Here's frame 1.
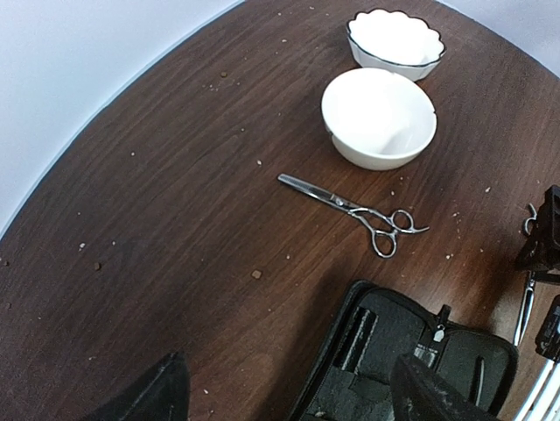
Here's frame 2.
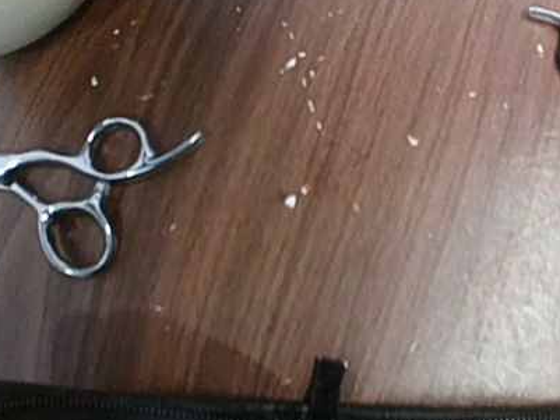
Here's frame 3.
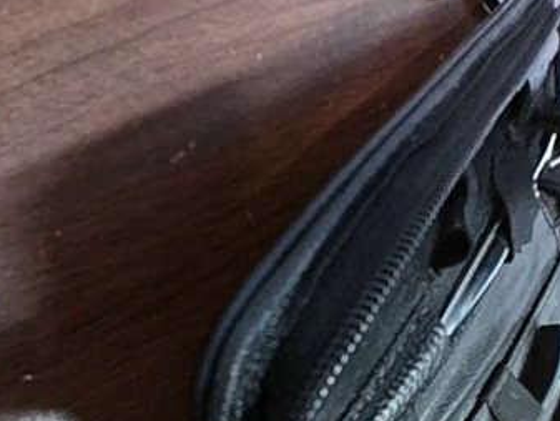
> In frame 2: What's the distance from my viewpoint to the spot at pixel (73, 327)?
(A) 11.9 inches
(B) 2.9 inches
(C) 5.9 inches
C
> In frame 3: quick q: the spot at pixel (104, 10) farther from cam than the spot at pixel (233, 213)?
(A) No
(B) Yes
A
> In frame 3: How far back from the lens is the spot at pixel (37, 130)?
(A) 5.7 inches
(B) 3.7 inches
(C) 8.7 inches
B
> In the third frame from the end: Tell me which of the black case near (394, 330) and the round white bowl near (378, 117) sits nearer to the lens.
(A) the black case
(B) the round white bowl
A
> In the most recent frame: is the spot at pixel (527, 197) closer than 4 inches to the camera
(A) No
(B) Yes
A
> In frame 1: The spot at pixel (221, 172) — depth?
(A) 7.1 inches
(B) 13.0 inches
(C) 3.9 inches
B
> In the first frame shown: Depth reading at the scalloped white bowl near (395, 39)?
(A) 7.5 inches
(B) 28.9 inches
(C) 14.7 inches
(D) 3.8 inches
C
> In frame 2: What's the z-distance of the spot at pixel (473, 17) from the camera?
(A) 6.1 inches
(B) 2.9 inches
A
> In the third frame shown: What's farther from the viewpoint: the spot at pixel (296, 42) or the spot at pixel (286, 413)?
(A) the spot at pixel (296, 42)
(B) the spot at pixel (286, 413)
A
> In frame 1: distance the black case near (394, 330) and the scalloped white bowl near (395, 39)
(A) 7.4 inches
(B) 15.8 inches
B
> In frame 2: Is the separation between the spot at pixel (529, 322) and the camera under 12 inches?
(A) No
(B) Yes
B
